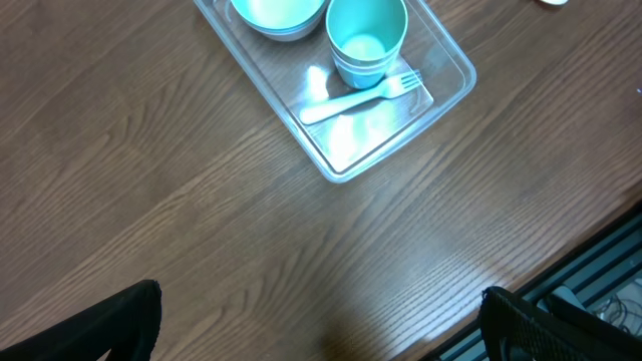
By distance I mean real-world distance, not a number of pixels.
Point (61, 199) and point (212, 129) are 233mm apart.
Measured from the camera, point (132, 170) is 441mm away.
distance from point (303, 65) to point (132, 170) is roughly 271mm
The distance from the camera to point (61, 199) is 446mm.
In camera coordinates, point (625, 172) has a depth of 404mm.
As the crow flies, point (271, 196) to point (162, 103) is 195mm.
